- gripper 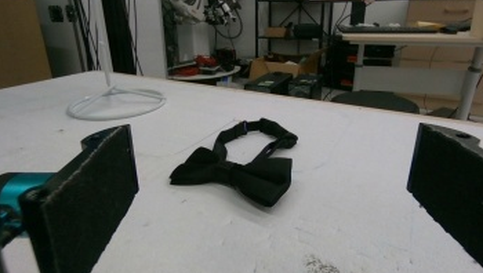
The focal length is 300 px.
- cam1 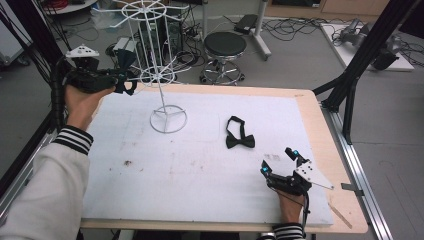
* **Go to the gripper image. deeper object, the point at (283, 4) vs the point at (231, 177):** the point at (283, 4)
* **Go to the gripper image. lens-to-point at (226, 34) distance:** 11.4 feet
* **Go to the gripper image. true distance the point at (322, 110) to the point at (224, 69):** 9.3 feet
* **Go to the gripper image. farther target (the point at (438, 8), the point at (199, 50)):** the point at (199, 50)
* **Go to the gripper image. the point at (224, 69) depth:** 10.3 feet
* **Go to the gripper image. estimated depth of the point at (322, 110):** 1.3 feet
